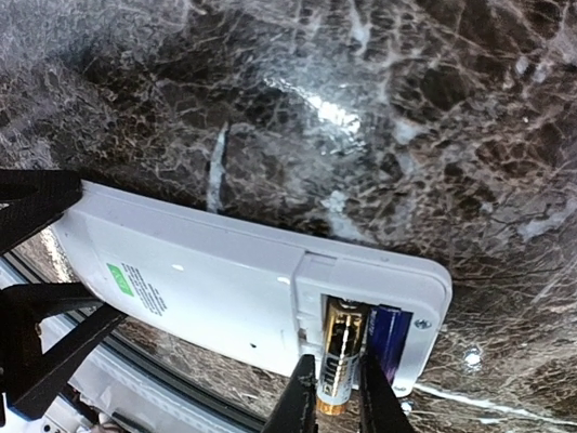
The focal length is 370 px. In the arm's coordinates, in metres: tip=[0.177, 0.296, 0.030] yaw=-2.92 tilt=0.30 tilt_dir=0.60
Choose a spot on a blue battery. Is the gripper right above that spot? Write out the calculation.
Blue battery: at (388, 323)
Spot straight below the gripper: (353, 321)
Gap right in the image: about 0.012 m
Gap up in the image: about 0.022 m
Image right, in the arm's axes = (cos(yaw), sin(yaw)) = (cos(-2.92), sin(-2.92)) = (-0.976, -0.220)
Image up, in the arm's axes = (-sin(yaw), cos(yaw)) = (0.220, -0.976)
Move = gap right * image right + gap up * image up = 0.012 * (-0.976, -0.220) + 0.022 * (0.220, -0.976) = (-0.007, -0.024) m
New position = tip + move = (0.177, 0.296) + (-0.007, -0.024) = (0.170, 0.272) m
Length of the move = sqrt((-0.007)^2 + (-0.024)^2) = 0.025 m
Lined up (within 0.02 m)? 0.025 >= 0.02, so no
